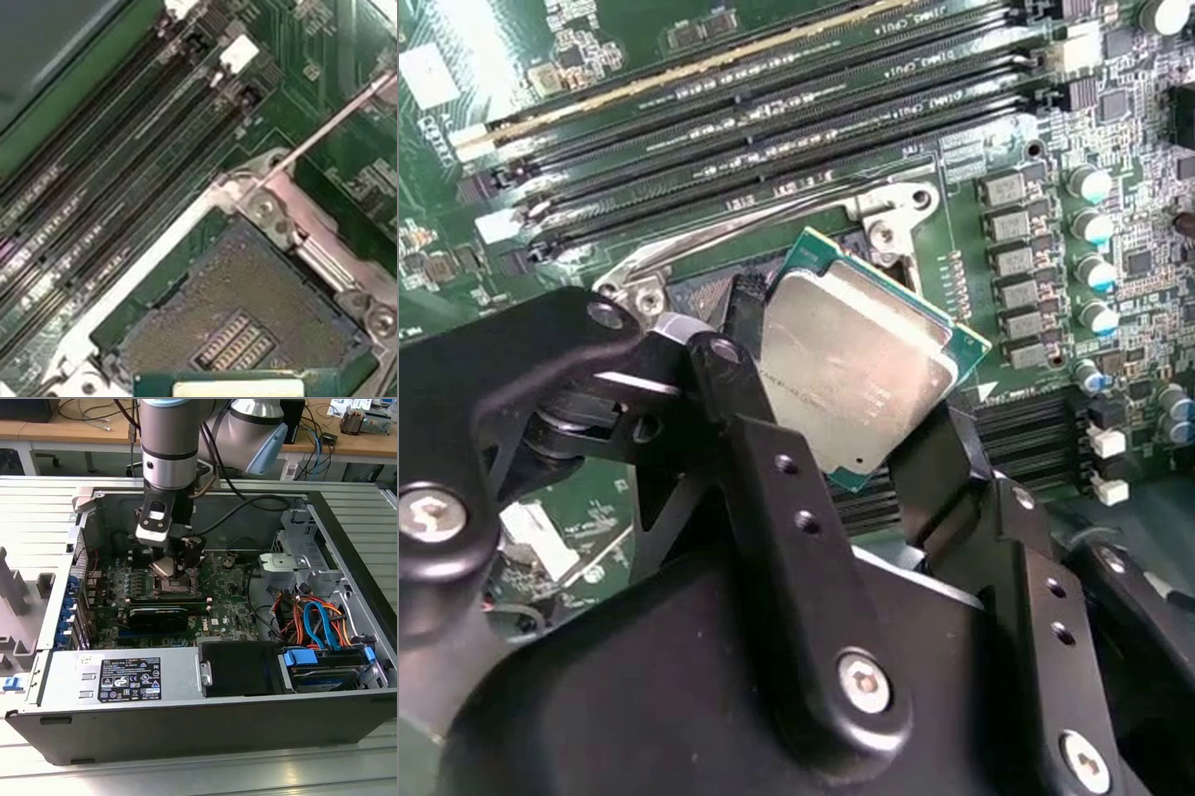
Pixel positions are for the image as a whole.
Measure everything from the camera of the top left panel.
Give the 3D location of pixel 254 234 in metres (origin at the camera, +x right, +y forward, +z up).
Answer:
(0.015, 0.200, -0.010)

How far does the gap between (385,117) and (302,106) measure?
2.4 centimetres

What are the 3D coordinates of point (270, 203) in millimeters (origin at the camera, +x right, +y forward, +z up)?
(20, 196, -1)

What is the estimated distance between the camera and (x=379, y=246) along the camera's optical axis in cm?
20.5

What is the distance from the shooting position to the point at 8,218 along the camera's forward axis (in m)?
0.20

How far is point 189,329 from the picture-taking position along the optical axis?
20.2 cm

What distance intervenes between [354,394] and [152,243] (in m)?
0.07

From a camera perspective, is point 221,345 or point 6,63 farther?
point 221,345

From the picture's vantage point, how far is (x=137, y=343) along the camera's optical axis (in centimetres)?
20.3

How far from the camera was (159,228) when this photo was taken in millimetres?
203

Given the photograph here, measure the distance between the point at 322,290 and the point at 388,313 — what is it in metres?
0.02

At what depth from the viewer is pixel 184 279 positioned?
8.01 inches

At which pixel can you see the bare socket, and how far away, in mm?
(232,327), 204 mm

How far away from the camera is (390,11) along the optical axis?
0.661 ft

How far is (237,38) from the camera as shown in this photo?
0.20m

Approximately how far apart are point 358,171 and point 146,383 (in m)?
0.09

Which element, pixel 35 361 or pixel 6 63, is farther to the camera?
pixel 35 361

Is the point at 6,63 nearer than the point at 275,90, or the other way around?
the point at 6,63
